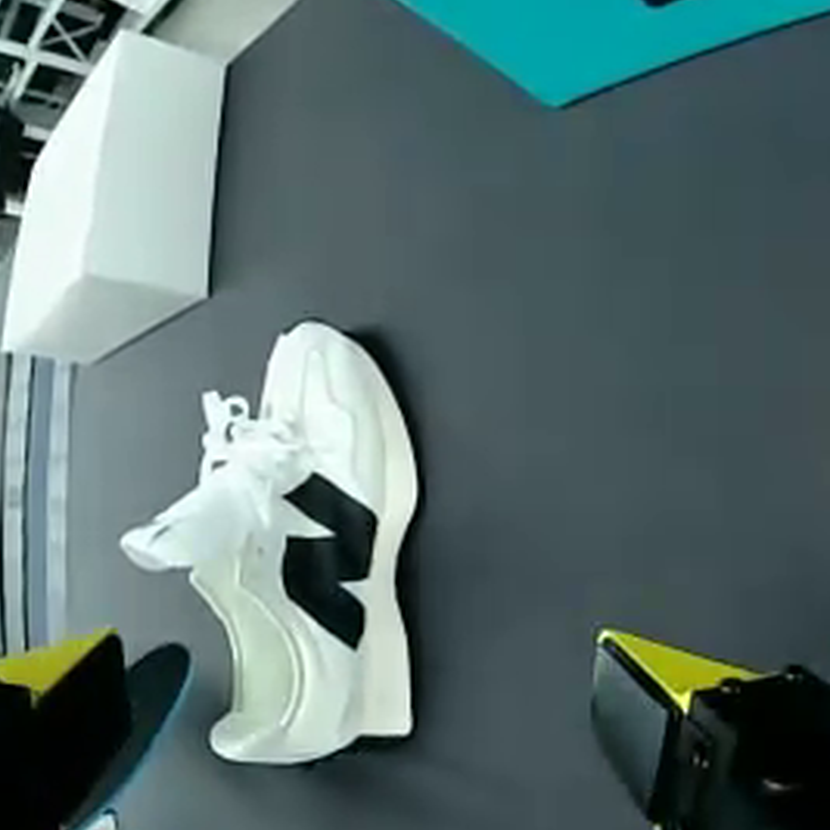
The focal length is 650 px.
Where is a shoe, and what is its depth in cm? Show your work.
Position in the image: (293, 523)
Edges: (125, 539), (399, 546)
Size in pixels = √((399 − 125)² + (546 − 539)²) = 274 px
True size ≈ 16.6 cm
Depth = focal length × true size ÷ size in pixels = 650 × 16.6 ÷ 274 = 39.4 cm
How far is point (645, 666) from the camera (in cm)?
8.9
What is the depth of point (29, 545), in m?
1.20
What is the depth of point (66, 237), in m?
0.62
